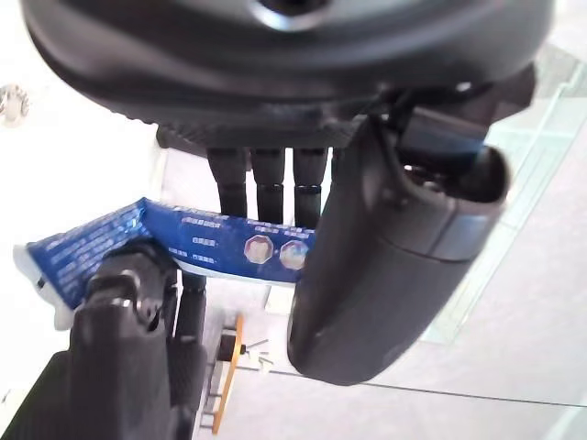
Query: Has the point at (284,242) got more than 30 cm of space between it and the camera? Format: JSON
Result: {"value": false}
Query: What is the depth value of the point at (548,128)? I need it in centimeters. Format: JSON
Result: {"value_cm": 63}
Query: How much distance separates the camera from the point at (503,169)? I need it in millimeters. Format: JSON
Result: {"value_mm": 54}
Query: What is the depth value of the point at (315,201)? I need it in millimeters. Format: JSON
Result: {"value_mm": 135}
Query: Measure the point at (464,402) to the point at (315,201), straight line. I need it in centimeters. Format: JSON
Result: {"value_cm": 95}
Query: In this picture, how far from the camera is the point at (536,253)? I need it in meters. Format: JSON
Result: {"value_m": 0.70}
